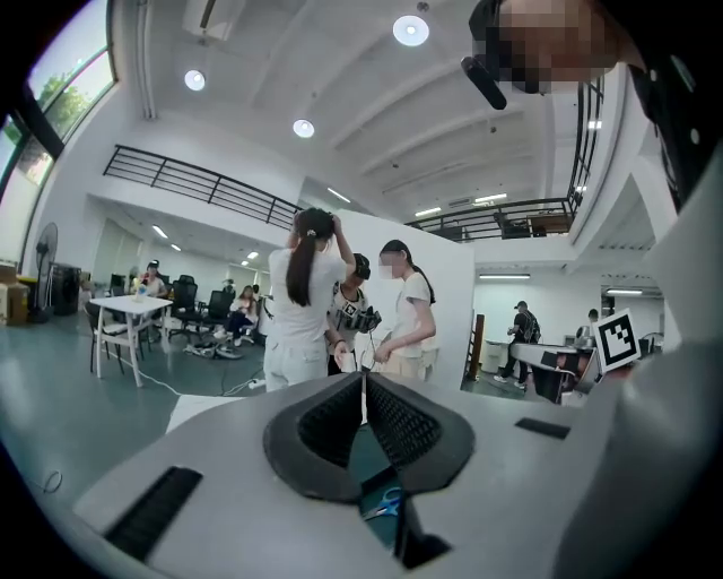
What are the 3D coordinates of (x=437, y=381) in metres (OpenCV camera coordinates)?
(0.967, 1.200, 1.915)

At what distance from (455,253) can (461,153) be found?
464.2 centimetres

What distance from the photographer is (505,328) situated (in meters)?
3.310

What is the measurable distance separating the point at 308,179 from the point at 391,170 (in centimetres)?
297.7

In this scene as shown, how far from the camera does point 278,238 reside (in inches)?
158.39

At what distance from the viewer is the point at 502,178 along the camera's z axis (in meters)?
4.300

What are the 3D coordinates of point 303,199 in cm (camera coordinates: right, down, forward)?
(-220.4, -332.4, 581.1)

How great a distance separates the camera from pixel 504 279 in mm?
3500

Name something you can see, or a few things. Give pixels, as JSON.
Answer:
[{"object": "scissors", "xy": [389, 501]}]

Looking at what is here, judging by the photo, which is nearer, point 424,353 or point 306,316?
point 306,316

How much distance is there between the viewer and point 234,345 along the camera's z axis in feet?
8.405

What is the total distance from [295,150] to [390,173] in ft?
11.239

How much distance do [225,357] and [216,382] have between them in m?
0.794

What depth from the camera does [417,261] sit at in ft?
8.025

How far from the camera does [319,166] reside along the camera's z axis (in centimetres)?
472.3

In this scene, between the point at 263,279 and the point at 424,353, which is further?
the point at 263,279

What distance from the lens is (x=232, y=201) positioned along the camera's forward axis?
3.221 m

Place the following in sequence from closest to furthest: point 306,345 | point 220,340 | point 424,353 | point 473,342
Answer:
point 306,345
point 424,353
point 220,340
point 473,342
